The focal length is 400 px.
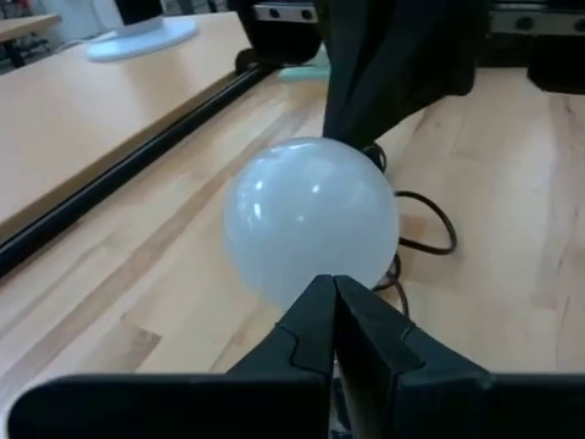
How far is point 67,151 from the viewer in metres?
0.547

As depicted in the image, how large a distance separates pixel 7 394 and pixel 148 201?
21.2 cm

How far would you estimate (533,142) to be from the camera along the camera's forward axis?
1.268 ft

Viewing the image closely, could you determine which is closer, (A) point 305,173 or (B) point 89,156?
(A) point 305,173

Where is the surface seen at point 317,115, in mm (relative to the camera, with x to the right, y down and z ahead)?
(33, -136, 518)

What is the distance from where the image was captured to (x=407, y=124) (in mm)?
456

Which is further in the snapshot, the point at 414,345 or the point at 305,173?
the point at 305,173

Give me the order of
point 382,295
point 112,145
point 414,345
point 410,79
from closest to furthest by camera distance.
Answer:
point 414,345 < point 410,79 < point 382,295 < point 112,145

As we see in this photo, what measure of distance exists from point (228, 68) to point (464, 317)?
2.087 ft

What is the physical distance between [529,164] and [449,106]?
0.482 feet

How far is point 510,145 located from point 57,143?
0.593 meters

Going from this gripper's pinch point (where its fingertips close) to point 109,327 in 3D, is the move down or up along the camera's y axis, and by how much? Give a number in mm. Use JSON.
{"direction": "down", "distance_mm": 59}

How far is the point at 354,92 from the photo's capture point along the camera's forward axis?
153mm

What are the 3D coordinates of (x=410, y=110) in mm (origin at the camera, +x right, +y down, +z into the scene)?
(50, -47, 169)

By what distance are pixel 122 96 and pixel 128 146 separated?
8.55 inches

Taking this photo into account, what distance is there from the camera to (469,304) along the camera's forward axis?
0.252m

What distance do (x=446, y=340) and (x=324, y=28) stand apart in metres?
0.186

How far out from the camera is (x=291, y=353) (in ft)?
0.206

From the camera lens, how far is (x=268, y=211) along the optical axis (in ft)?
0.421

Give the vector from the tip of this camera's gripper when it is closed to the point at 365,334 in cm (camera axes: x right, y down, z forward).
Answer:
(0.2, 0.1, -3.7)

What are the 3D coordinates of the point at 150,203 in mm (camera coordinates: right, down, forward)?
(-148, -17, 414)

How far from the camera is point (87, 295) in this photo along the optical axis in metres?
0.318

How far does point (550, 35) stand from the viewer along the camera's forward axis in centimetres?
17.0

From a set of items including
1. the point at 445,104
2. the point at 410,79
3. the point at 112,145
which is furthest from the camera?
the point at 112,145

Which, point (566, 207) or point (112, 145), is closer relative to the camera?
point (566, 207)

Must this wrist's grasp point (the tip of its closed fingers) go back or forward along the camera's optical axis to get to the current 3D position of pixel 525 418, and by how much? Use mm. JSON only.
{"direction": "back", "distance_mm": 74}

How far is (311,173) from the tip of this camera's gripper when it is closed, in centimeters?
4.1
